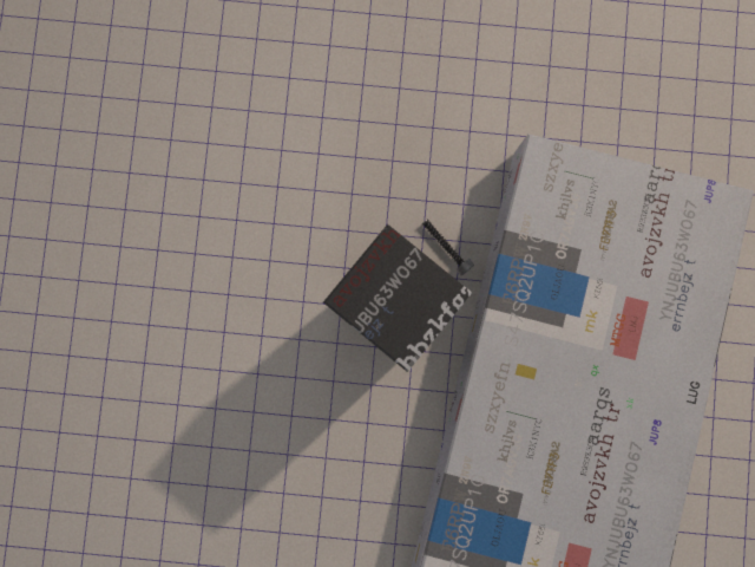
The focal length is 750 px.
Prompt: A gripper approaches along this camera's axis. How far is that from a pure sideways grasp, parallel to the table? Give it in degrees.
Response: 86

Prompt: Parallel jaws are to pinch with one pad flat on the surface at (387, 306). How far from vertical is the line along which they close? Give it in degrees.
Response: 0

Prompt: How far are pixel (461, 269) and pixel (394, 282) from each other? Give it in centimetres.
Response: 10

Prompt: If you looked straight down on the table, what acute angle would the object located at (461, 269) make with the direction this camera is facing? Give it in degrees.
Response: 41

